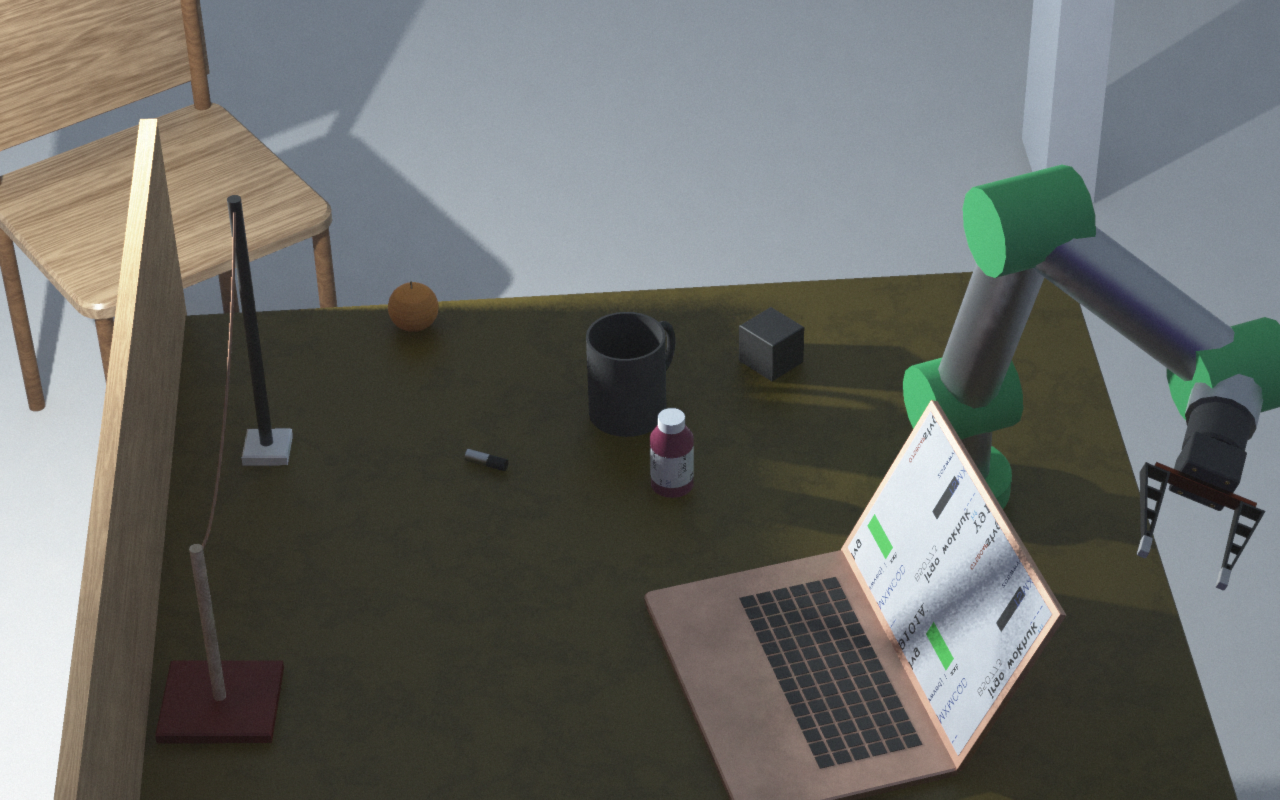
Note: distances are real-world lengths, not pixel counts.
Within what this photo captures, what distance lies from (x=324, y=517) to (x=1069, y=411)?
2.884ft

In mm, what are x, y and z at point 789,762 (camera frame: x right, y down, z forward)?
(152, 368, 2808)

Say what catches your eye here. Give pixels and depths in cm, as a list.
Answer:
- laptop (866, 639): 294.2 cm
- battery (486, 459): 318.3 cm

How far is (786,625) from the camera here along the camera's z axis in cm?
296.3

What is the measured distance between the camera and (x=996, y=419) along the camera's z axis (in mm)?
3030

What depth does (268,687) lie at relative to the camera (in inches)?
114.16

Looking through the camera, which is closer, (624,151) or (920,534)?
(920,534)

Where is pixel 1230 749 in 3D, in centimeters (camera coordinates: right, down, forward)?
(86.5, 51.2, 404.9)

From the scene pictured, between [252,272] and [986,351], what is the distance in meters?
2.35

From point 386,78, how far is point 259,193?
3.778 feet

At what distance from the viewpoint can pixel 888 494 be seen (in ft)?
9.82

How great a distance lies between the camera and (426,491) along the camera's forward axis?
3160 mm

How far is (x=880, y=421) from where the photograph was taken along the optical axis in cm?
324.3

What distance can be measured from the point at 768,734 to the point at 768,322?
2.091 feet

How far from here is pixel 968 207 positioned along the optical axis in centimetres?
278.8

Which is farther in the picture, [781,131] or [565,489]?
[781,131]

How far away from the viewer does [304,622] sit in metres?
3.00
